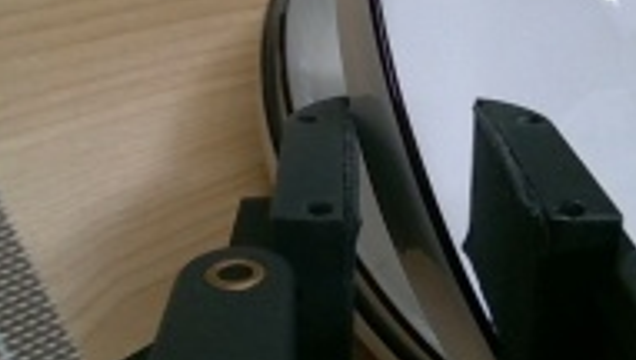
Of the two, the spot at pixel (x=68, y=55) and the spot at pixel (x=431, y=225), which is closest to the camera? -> spot at pixel (x=431, y=225)
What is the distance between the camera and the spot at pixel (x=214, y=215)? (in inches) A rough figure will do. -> 7
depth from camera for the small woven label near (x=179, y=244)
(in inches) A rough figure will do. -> Small woven label not visible.
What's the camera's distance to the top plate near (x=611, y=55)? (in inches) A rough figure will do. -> 7
